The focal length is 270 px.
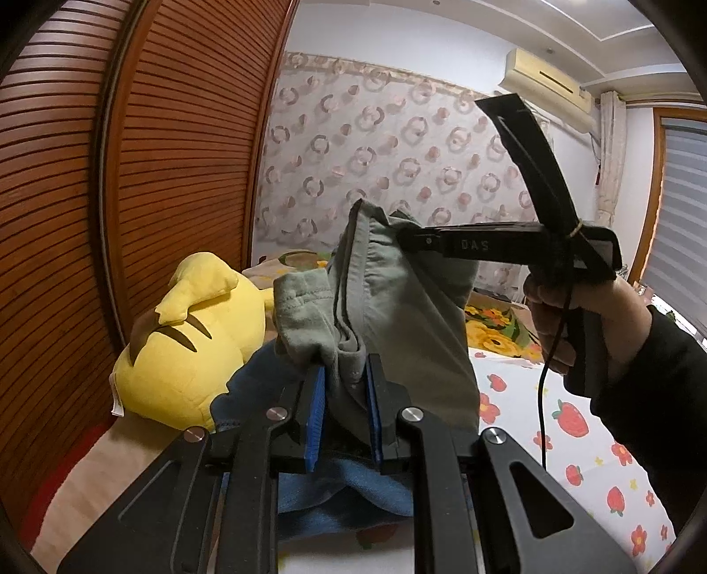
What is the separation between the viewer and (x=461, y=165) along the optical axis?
5.467ft

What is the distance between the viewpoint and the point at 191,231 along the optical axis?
2.222ft

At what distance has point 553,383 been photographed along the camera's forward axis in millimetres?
338

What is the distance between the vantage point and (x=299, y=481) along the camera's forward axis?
0.104 meters

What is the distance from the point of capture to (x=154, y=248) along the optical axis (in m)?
0.527

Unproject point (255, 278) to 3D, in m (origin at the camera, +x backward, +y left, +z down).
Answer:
(-0.947, 0.326, -0.065)

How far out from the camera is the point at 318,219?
1936 millimetres

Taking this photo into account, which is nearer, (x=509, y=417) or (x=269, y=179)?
(x=509, y=417)

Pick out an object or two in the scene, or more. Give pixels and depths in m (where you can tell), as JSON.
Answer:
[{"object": "grey-green pants", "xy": [398, 309]}, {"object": "brown slatted wardrobe doors", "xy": [132, 176], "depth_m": 0.379}, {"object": "strawberry-print sheet", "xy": [574, 441]}]

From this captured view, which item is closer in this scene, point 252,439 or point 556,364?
point 252,439

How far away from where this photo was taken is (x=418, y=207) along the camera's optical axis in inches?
72.16

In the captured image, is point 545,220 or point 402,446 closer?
point 402,446

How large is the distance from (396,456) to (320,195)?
6.445ft

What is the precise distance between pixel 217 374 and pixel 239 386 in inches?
10.38

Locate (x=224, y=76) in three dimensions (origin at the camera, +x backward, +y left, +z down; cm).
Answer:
(-52.5, 34.5, -62.4)

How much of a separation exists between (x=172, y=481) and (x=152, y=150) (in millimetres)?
625

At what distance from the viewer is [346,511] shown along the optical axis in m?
0.112

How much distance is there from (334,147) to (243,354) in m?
1.681
